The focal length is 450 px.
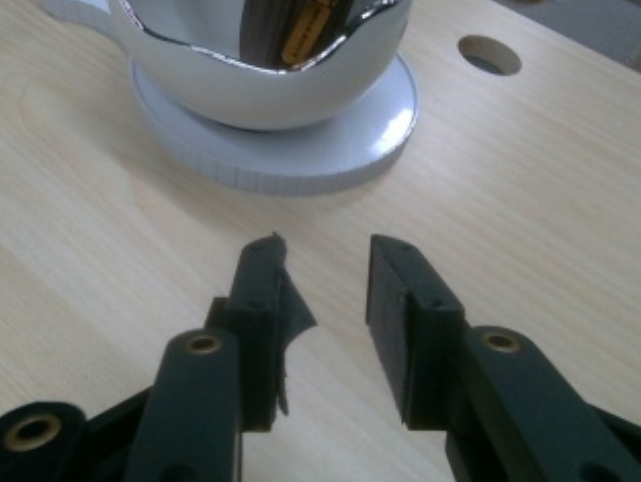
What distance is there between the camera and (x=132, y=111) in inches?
9.26

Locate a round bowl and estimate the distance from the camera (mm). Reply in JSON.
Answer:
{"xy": [263, 89], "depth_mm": 178}

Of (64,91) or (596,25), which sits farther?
(596,25)

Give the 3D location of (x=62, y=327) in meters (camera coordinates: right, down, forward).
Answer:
(-0.101, 0.034, 0.165)

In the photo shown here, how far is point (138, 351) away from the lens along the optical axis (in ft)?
0.55

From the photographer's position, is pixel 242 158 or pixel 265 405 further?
pixel 242 158

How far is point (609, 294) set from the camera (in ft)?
0.76

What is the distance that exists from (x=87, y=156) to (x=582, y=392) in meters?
0.25

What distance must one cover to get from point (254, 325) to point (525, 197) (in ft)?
0.74

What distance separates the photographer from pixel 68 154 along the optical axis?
0.691 feet

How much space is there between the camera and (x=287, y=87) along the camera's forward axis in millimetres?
177

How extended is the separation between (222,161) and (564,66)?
289mm

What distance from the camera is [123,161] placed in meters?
0.21

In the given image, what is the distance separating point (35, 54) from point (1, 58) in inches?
0.72

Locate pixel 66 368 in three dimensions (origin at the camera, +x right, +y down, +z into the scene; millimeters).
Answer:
(-94, 47, 158)

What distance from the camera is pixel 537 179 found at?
0.892ft

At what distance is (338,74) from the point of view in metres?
0.18

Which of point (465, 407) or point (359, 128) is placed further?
point (359, 128)
